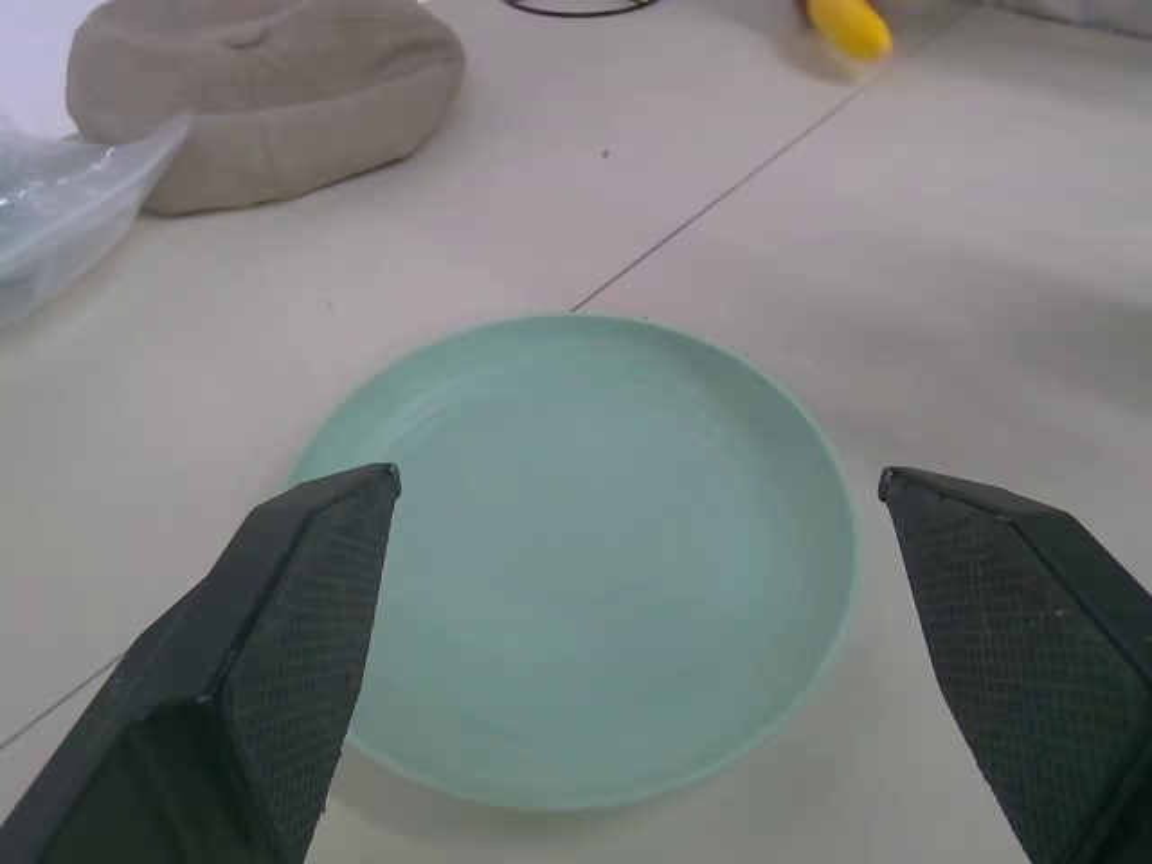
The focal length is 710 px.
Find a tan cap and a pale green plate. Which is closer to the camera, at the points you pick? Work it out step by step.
Tan cap: at (306, 94), depth ≈ 42.8 cm
Pale green plate: at (618, 589), depth ≈ 23.4 cm
Compare the depths: 23.4 < 42.8
Closer to the camera: pale green plate
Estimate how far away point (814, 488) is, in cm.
25.6
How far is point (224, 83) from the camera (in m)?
0.415
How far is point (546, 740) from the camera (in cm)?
19.8
